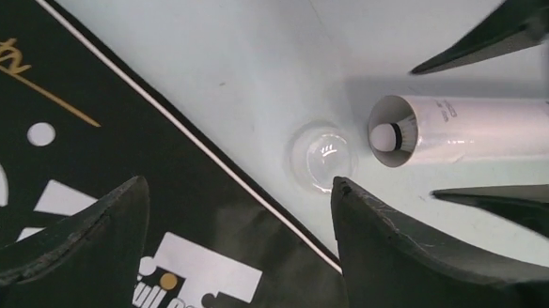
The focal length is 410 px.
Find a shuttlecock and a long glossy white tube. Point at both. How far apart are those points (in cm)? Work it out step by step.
Shuttlecock: pixel (392, 137), depth ≈ 36.8 cm
Long glossy white tube: pixel (469, 128), depth ≈ 35.5 cm
Difference in the image plane ≈ 6.4 cm
Depth difference = 36.8 - 35.5 = 1.3 cm
Total distance = √(difference in the image plane² + depth difference²) = √(6.4² + 1.3²) = 6.5 cm
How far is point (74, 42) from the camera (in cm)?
28.6
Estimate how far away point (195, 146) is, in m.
0.31
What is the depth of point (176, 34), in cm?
34.2
